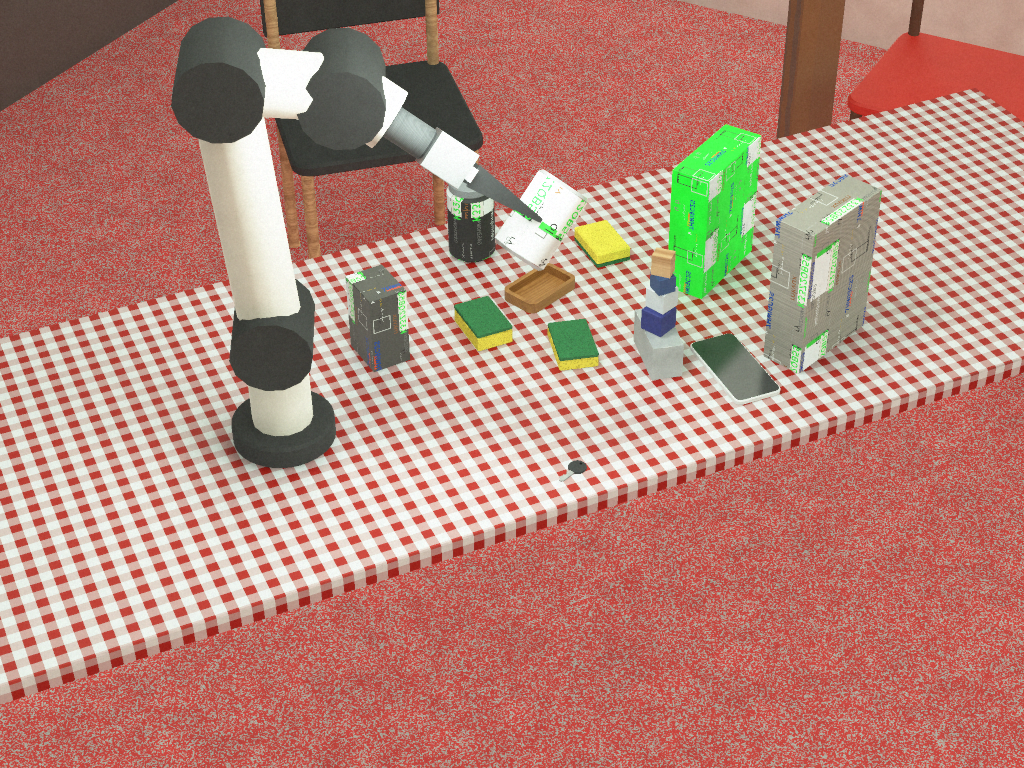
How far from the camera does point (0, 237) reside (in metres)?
4.539

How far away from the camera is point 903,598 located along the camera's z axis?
348.0cm

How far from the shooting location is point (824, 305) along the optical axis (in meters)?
2.501

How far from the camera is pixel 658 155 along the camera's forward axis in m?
4.828

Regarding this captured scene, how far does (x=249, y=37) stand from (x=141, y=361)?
2.136 feet

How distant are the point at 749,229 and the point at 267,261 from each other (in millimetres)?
865

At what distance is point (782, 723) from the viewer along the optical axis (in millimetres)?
3231

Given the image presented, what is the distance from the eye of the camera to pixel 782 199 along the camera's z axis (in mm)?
2904

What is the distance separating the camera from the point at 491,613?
3.460 meters

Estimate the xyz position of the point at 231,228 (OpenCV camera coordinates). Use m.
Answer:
(-0.346, -0.192, 2.181)

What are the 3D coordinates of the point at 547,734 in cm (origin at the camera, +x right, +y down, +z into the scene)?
(6.5, 63.7, 321.6)

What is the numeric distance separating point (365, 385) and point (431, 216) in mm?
2118

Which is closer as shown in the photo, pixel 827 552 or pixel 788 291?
pixel 788 291

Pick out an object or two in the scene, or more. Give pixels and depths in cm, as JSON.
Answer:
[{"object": "block", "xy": [663, 262], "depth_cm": 245.1}, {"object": "sponge", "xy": [602, 243], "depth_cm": 276.2}]

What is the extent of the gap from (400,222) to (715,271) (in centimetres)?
199.4

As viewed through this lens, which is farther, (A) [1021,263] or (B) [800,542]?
(B) [800,542]

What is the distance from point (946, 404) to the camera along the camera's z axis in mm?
3959

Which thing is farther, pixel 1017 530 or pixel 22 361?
pixel 1017 530
